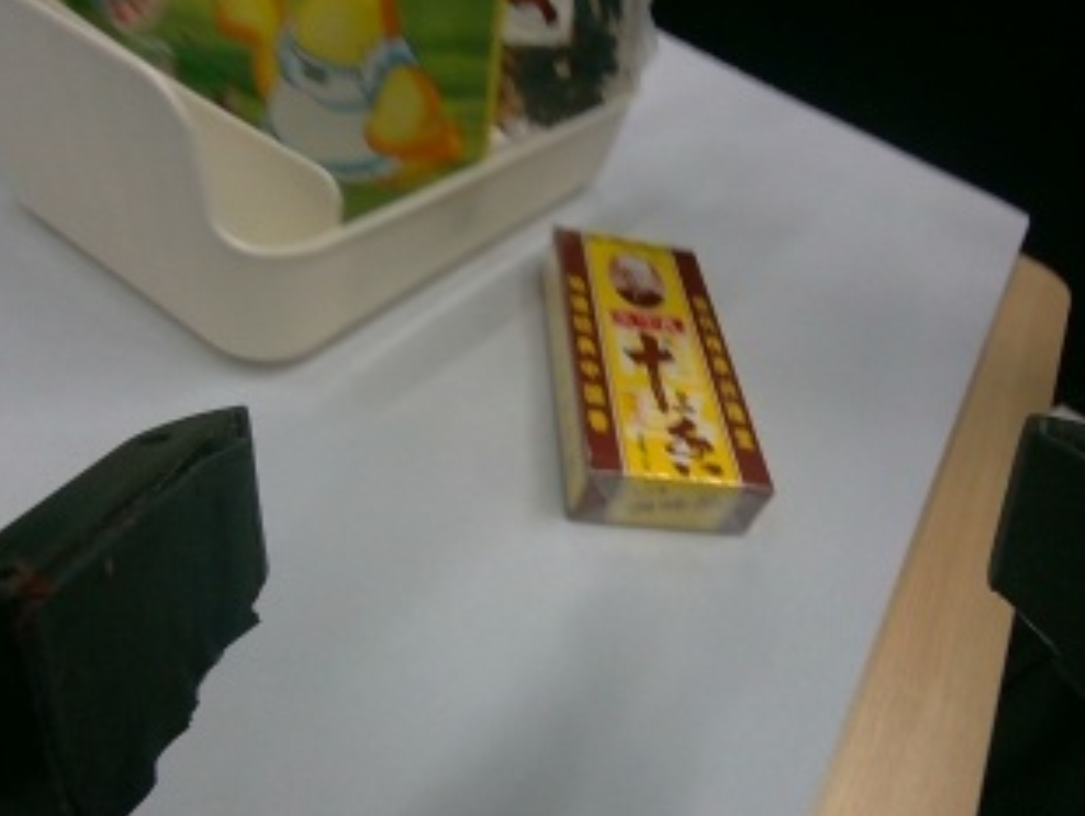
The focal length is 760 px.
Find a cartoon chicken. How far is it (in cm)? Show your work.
Location: (348, 89)
Opposite edges: (267, 111), (407, 46)
Size in pixels = √((407 − 267)² + (111 − 46)²) = 154 px
True size ≈ 4.7 cm
Distance from the camera = focal length × true size / size in pixels = 760 × 4.7 / 154 = 23.2 cm
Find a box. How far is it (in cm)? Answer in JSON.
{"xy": [663, 450], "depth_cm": 22.2}
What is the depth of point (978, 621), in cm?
24.2
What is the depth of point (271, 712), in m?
0.169
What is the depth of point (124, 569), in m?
0.067
